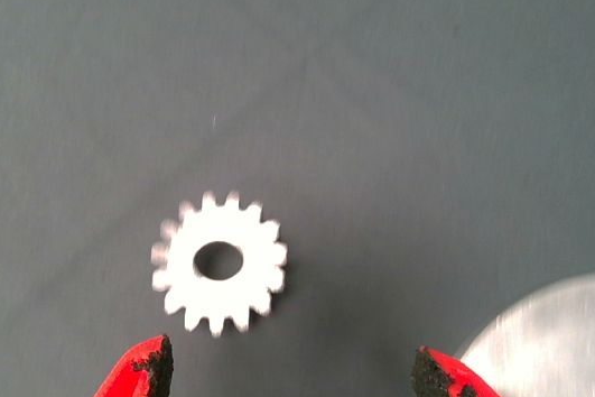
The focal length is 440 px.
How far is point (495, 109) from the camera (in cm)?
15.6
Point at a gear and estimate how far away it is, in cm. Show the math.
Location: (204, 296)
Edge pixels: (219, 205), (219, 335)
Size in the image = 335 − 205 = 130 px
Real size ≈ 4.1 cm
Depth = focal length × real size / size in the image = 440 × 4.1 / 130 = 13.9 cm
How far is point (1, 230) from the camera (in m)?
0.157
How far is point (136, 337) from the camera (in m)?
0.148
